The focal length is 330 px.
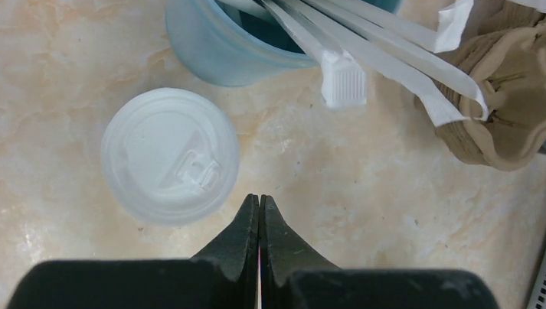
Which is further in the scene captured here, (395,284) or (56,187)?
(56,187)

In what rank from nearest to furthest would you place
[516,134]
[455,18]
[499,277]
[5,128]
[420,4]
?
1. [455,18]
2. [5,128]
3. [516,134]
4. [420,4]
5. [499,277]

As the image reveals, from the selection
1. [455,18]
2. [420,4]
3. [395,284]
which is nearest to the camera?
[395,284]

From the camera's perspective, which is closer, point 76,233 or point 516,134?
point 76,233

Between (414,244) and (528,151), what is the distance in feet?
0.472

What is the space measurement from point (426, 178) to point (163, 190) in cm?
27.8

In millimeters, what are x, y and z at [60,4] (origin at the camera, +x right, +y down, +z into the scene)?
(-158, -111, 238)

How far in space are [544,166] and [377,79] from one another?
26.9cm

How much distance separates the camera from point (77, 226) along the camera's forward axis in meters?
0.260

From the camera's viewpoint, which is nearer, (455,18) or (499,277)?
(455,18)

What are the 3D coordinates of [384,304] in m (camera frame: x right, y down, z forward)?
(0.010, 0.014, 0.031)

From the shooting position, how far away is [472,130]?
27.7 cm

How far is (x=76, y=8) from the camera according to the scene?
0.242 metres

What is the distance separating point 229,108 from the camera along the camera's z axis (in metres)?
0.288

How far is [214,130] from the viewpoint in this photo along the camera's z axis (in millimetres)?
238

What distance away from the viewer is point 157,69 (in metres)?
0.265

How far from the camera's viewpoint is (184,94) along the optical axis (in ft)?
0.745

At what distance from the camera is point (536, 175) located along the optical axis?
16.53 inches

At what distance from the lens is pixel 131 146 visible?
0.732 ft

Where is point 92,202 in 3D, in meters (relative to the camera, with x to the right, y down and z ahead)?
(-0.147, 0.039, 0.262)

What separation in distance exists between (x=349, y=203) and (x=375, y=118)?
8.9cm

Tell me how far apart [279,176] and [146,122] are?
5.28 inches

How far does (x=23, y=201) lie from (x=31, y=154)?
1.47 inches
